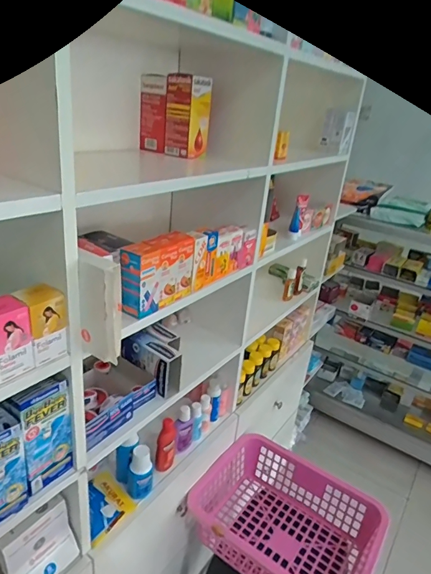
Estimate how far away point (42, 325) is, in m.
0.515
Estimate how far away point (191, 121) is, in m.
0.809
